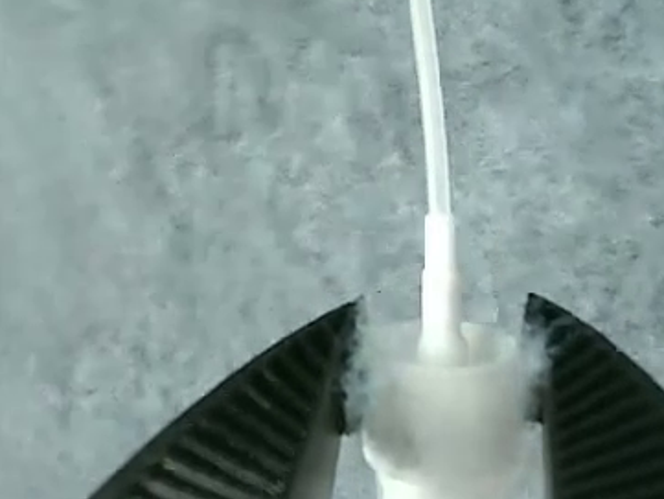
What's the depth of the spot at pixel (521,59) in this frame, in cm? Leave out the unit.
14.7
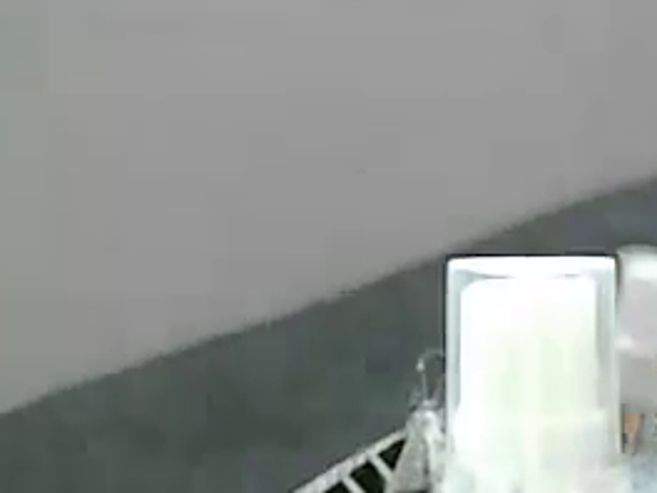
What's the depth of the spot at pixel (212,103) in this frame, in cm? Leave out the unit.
49.5
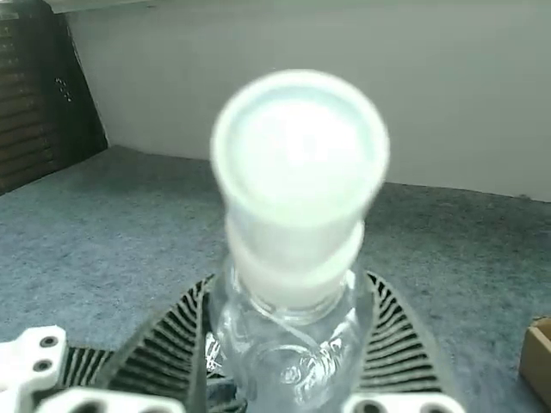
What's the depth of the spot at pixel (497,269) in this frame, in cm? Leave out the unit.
33.4
